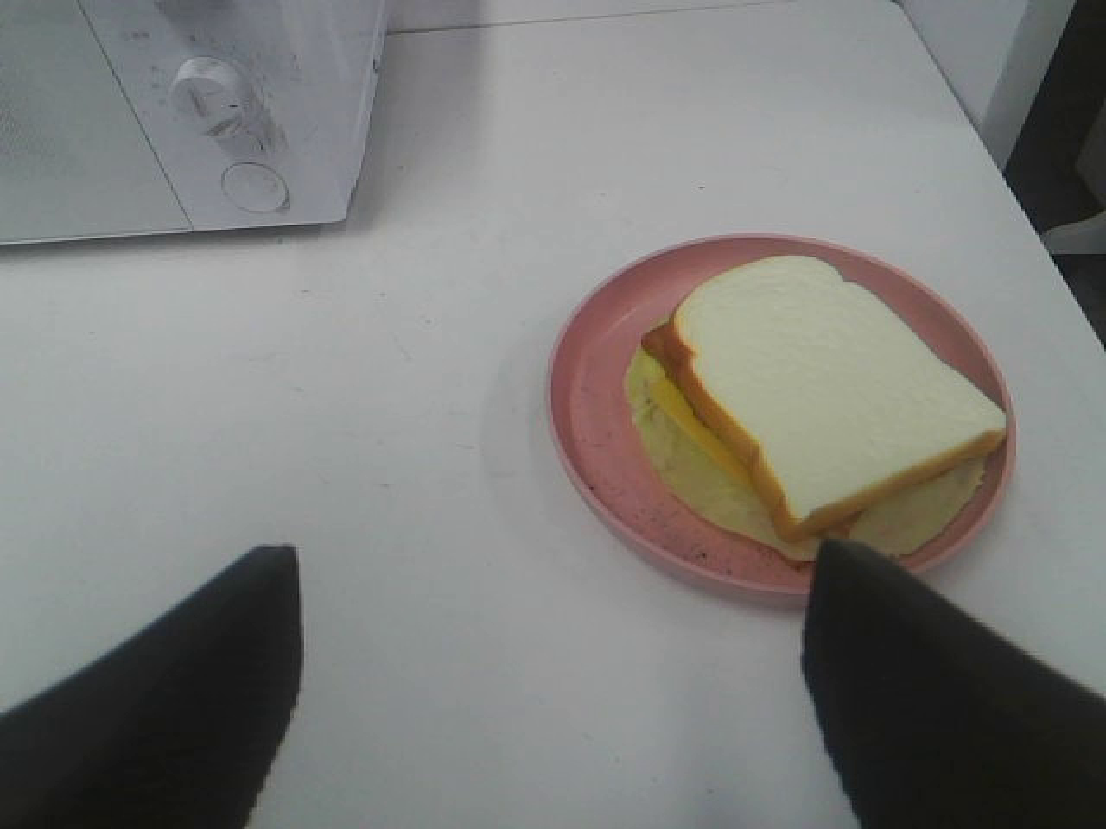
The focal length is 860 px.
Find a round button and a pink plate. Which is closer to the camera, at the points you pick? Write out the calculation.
Round button: pixel (254, 189), depth ≈ 49.6 cm
Pink plate: pixel (609, 467), depth ≈ 41.0 cm
Compare the depths: 41.0 < 49.6
Closer to the camera: pink plate
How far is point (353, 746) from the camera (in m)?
0.342
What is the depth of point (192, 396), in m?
0.461
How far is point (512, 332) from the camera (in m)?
0.474
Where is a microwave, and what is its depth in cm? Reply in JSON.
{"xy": [159, 116], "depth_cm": 45.7}
